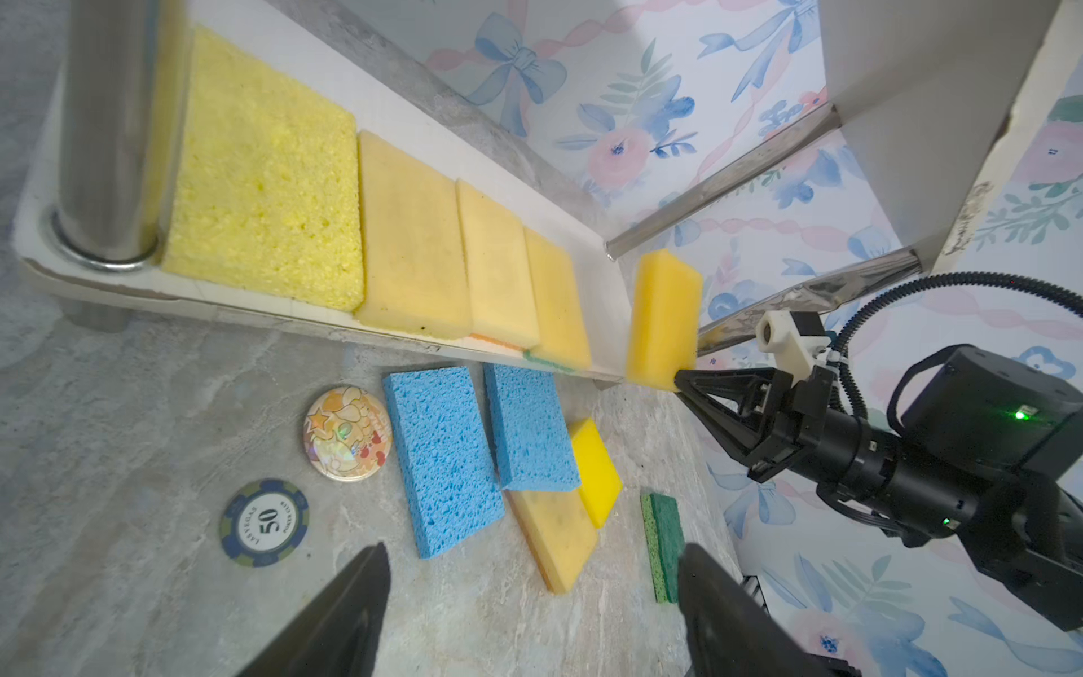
<question>Relative to the orange-yellow sponge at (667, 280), does the blue poker chip at (265, 520) belong to the background or the foreground of the shot?</question>
<answer>the foreground</answer>
<question>If this were one lens of a stereo pair, which would show the larger disparity between left and right images: the orange-yellow sponge or the blue poker chip at (265, 520)?</question>
<answer>the blue poker chip</answer>
